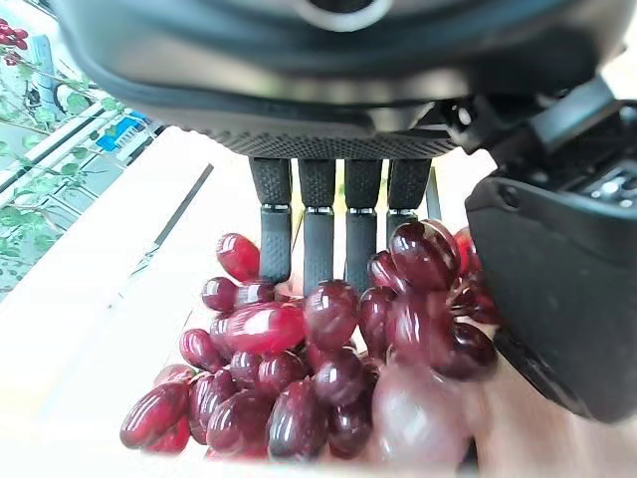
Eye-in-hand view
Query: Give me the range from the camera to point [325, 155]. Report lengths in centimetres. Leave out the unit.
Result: 8.8
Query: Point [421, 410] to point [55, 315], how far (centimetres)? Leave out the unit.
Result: 27.8
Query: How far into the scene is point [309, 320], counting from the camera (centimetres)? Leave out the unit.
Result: 9.0
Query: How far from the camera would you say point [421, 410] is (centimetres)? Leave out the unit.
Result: 7.7
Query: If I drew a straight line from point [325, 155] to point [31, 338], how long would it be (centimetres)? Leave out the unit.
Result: 26.4
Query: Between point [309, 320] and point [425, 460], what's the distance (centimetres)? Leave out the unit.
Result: 4.7
